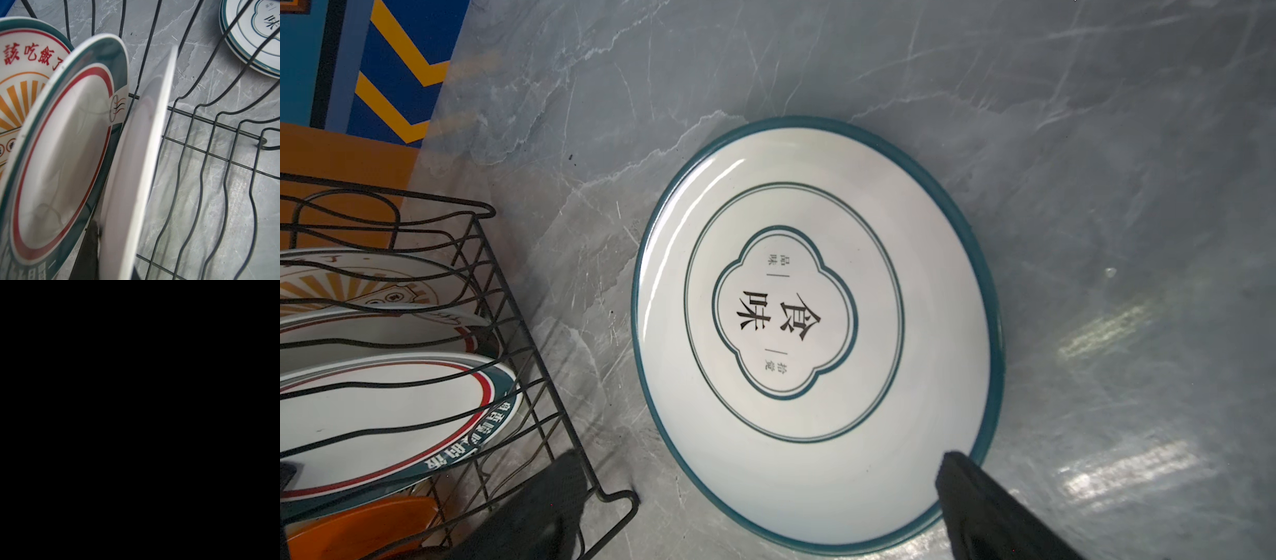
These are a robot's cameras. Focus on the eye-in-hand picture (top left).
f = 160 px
measured depth of the surface at (266, 232):
23 centimetres.
estimated depth of the surface at (216, 106):
26 centimetres.
measured depth of the surface at (15, 162):
5 centimetres.
